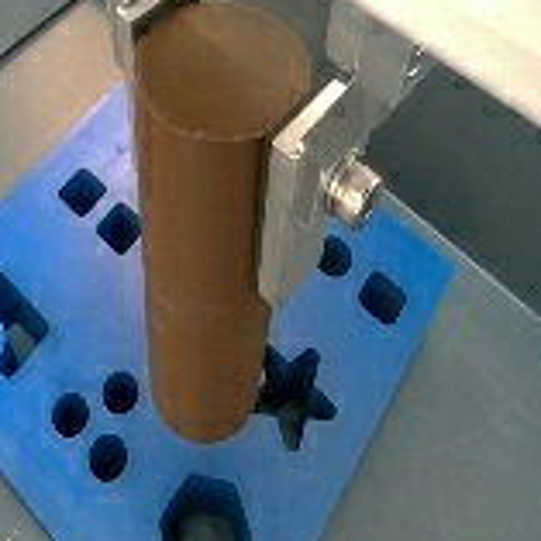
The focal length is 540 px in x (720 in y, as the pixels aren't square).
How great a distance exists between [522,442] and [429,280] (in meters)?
0.098

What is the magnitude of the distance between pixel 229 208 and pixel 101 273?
196 mm

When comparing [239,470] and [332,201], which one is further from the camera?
[239,470]

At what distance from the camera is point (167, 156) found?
11.3cm

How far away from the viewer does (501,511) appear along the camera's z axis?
1.058 feet

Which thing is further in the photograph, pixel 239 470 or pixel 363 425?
pixel 363 425

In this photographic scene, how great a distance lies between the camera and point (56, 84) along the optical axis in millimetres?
421

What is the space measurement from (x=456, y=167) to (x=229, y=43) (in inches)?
11.53

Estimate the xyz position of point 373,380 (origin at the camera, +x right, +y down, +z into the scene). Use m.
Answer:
(0.053, 0.044, 0.290)

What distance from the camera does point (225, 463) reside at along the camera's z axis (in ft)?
0.848

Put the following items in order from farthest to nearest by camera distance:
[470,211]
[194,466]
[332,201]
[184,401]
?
[470,211], [194,466], [184,401], [332,201]

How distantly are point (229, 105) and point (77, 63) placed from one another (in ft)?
1.213

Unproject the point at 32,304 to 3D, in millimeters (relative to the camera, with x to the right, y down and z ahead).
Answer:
(-130, 14, 280)

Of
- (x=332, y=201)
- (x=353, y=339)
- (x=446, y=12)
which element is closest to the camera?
(x=446, y=12)

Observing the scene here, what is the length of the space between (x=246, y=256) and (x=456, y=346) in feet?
0.887

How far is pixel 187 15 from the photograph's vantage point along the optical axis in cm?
12.7

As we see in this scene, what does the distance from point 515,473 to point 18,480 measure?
28.0 centimetres

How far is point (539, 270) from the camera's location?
37.5cm

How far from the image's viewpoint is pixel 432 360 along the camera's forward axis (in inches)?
14.16

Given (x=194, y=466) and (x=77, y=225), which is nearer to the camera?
(x=194, y=466)

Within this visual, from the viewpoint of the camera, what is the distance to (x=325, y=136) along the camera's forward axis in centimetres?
11.0

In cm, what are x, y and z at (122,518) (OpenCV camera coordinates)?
(-6.9, 8.7, 24.0)

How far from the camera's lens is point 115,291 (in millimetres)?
291
